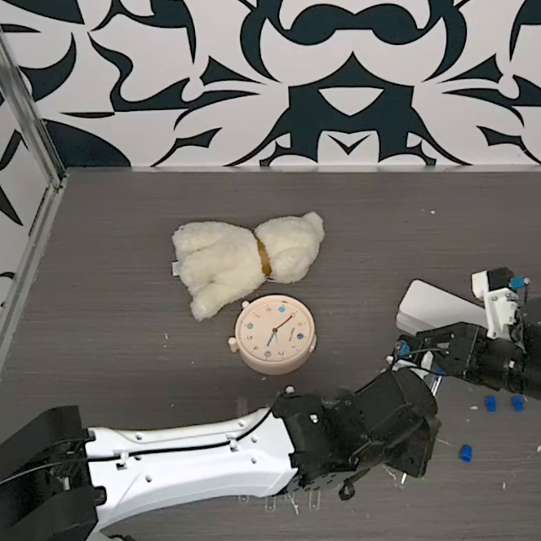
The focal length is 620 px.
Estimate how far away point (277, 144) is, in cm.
122.7
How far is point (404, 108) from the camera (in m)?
1.169
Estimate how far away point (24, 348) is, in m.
1.014
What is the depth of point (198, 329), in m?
0.992
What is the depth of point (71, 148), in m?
1.225
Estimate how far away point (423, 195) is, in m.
1.259
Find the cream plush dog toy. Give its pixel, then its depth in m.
(217, 263), 0.964 m
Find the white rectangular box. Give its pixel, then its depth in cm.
(423, 307), 98.8 cm
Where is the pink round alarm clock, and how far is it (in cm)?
(275, 333), 96.9 cm
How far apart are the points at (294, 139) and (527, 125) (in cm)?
45.7
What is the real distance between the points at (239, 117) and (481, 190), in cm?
49.5
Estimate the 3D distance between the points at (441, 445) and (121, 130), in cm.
81.3
